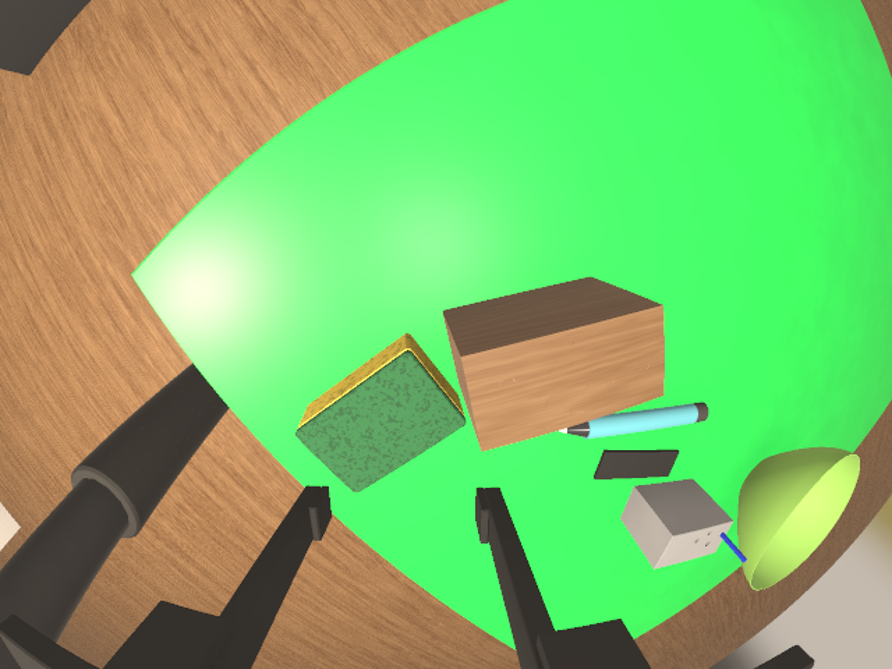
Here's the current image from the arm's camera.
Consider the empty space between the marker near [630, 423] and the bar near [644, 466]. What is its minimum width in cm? 2.1
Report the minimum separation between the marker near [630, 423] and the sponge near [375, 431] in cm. 8.2
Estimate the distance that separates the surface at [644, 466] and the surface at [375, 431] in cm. 24.4
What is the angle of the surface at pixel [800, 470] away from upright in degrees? 21
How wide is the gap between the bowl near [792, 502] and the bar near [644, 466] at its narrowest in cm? 11.6
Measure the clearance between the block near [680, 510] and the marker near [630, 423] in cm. 6.9
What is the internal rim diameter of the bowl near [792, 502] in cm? 18.3
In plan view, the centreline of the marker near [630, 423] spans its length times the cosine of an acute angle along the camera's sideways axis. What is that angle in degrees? 0
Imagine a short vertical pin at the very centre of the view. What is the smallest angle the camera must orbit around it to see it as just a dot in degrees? 18
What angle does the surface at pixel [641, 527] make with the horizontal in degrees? 90
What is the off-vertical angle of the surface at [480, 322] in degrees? 0
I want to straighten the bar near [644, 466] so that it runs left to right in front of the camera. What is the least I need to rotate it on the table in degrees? 10
